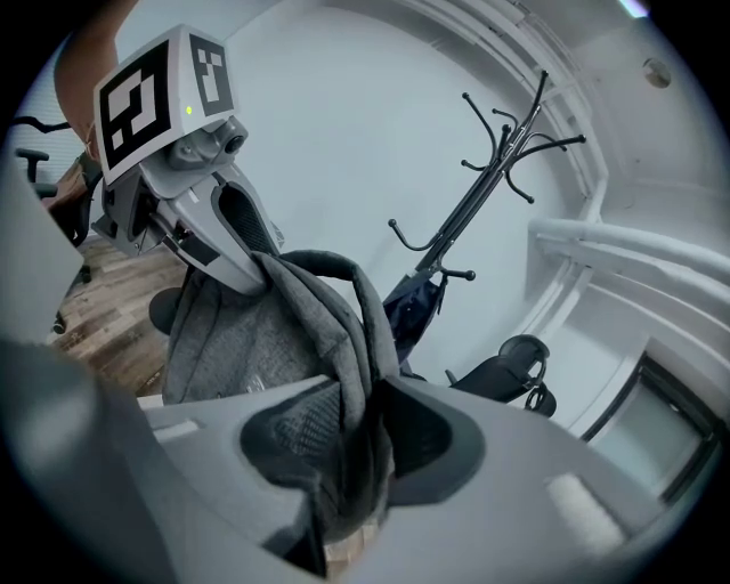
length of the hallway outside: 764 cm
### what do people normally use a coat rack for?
hanging up coats and bags

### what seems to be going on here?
a grey cloth item is being handled with two grippers.

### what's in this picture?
a wrist camera view of two grippers holding a piece of grey fabric in a room with white walls, pipes and a wooden floor.

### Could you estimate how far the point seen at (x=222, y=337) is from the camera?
127 mm

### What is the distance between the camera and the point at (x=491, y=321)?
1402 mm

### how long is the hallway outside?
764 cm

